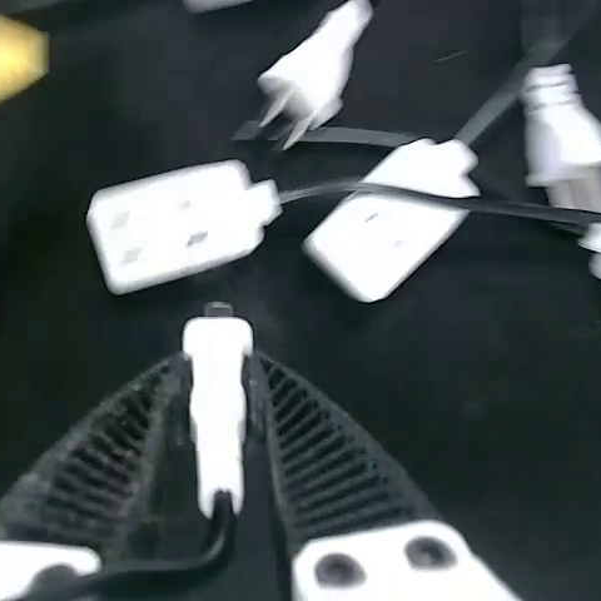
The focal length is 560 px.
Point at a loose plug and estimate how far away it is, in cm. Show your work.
Location: (317, 69)
Opposite edges: (299, 45), (342, 92)
Size in the image = √((342 - 299)² + (92 - 45)²) = 64 px
Physical size ≈ 2.1 cm
Distance = focal length × physical size / size in the image = 560 × 2.1 / 64 = 18.4 cm
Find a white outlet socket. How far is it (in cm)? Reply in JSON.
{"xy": [175, 226], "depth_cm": 17.9}
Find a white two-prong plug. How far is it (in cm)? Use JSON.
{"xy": [219, 427], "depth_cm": 11.9}
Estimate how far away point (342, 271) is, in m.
0.188
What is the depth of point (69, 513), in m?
0.084
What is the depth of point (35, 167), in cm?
18.8
